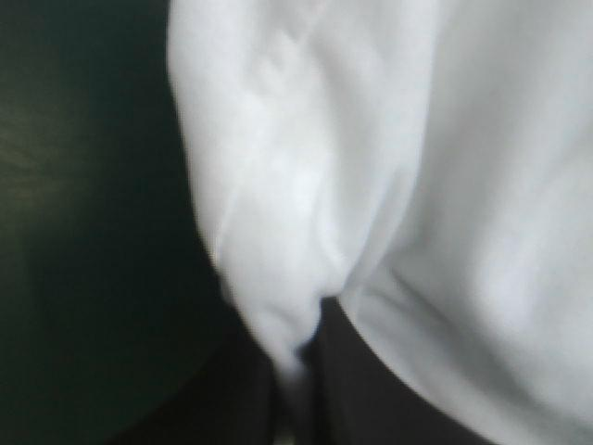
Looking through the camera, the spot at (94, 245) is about 11.3 centimeters away.
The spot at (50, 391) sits 12.3 centimeters from the camera.
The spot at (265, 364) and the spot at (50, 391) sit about 7.7 centimeters from each other.
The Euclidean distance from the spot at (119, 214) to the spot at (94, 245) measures 1.0 centimeters.
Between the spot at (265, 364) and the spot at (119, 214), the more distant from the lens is the spot at (119, 214).
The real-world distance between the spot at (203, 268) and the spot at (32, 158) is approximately 4.7 centimeters.
